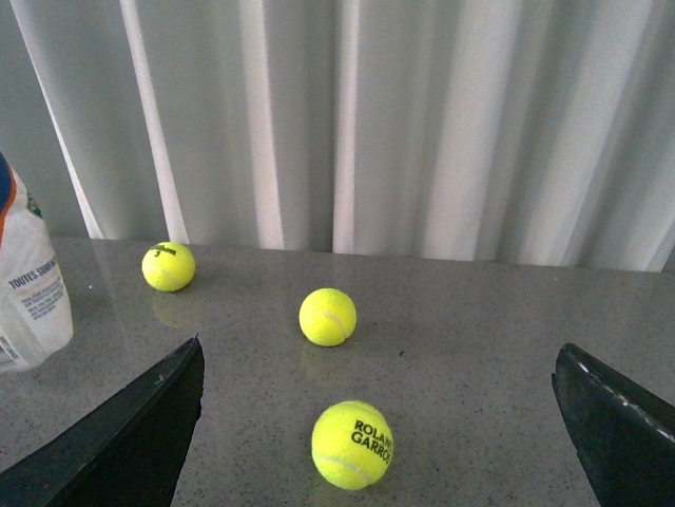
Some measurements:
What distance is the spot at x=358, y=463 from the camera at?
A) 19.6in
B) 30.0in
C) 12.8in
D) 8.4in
C)
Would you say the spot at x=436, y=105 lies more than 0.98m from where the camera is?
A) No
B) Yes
A)
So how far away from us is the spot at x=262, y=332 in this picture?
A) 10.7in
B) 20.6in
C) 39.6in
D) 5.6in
B)
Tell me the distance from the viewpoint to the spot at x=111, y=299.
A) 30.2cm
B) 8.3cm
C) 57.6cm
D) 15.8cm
C)
